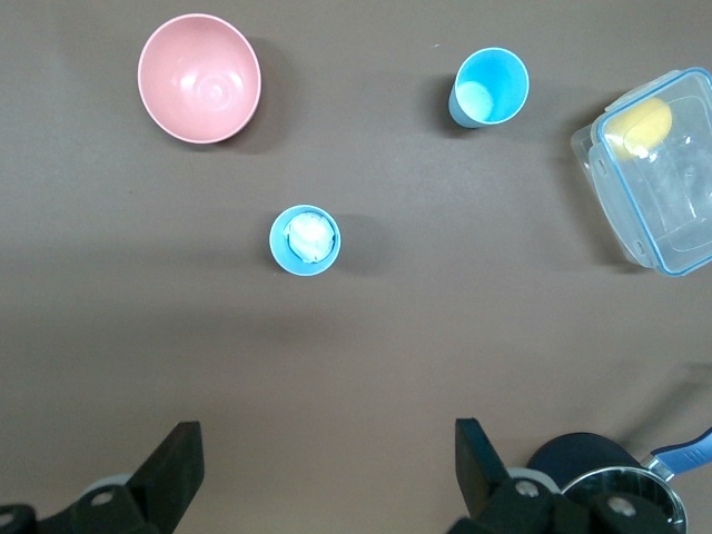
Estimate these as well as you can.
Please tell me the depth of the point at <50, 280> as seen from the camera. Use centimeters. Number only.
55.4

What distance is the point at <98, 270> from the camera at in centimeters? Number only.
55.2

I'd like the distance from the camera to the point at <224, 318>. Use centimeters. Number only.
56.3

